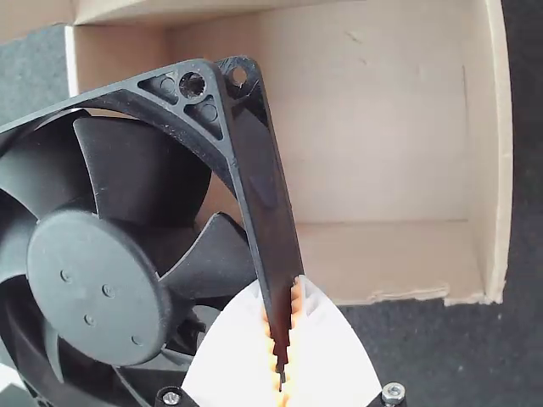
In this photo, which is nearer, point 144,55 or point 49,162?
point 49,162

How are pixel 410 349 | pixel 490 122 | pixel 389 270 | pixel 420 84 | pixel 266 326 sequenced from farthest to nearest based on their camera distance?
pixel 410 349
pixel 420 84
pixel 389 270
pixel 490 122
pixel 266 326

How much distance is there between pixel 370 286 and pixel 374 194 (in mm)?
77

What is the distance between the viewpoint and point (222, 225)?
13.8cm

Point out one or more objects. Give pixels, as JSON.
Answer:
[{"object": "cooling fan", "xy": [111, 281]}]

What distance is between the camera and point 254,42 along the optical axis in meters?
0.242

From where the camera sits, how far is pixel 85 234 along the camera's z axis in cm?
13.9

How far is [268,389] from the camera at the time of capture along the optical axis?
10.6 cm

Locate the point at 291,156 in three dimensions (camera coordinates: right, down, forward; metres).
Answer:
(0.007, -0.031, 0.255)

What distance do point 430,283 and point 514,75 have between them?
125 mm

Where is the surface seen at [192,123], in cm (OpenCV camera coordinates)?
(-2.2, -2.3, 11.8)

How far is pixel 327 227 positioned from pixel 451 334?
0.103 m

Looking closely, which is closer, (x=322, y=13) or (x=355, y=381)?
(x=355, y=381)

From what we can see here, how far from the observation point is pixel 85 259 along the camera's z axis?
142 millimetres

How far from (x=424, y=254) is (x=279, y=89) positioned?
4.59 inches

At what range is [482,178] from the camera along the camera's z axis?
0.186 meters

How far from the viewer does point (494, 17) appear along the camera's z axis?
0.430ft

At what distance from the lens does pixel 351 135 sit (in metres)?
0.242
